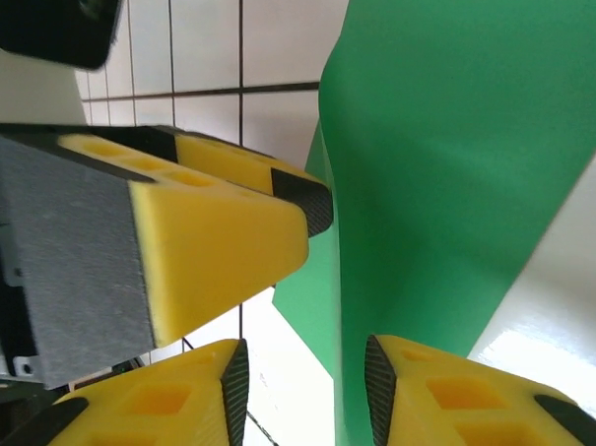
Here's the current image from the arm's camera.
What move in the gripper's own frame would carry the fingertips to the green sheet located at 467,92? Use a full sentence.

The move that takes the tool tip to the green sheet located at 467,92, in its own frame, is 4.7 centimeters to the right, 5.4 centimeters up and 4.9 centimeters forward.

